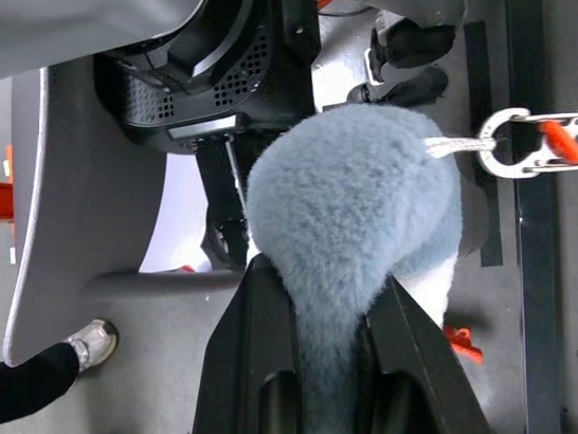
> Estimate the camera's range to the fluffy grey-blue tuft at (356, 210). Tell me briefly.
I'd estimate 74mm.
> Checking: how far is the surface at (323, 429) from my camera right now? Tell me briefly.
Approximately 74mm.
> I want to know how far the surface at (230, 354) is from the camera. Tell me briefly.
Somewhere near 66mm.
> does the camera sit more than 60mm from the surface at (249, 206)
Yep.
> How far is the surface at (426, 330) from me, looking through this camera? Tell me briefly.
I'd estimate 70mm.
> What's the depth of the surface at (468, 402) in this frame? Tell me briefly.
The depth is 62mm.
> Let me know whether the surface at (342, 255) is farther from the camera than 100mm.
Nope.
